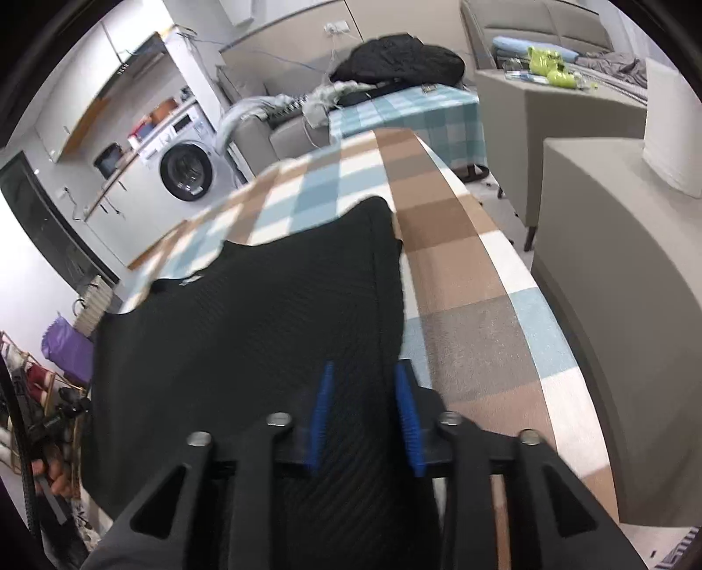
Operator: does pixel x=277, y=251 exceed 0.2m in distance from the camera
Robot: Yes.
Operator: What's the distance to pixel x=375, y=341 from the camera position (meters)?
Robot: 0.17m.
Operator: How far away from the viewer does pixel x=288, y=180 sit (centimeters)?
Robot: 45cm.
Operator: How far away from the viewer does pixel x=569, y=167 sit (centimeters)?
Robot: 17cm.
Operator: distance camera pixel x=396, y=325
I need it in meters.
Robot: 0.17m.
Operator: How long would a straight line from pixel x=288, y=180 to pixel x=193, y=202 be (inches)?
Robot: 84in.
